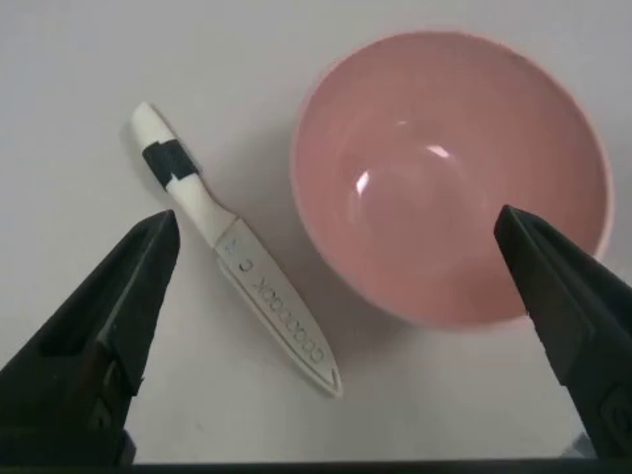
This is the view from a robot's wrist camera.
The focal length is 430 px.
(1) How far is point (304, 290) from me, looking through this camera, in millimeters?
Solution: 251
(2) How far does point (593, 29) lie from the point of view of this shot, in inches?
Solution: 13.3
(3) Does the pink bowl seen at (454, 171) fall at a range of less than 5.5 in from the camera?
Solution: No.
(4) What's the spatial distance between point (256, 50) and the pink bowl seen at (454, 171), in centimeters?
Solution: 15.8
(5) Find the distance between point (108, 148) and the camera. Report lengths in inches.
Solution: 10.6
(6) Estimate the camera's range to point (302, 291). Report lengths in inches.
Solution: 9.9
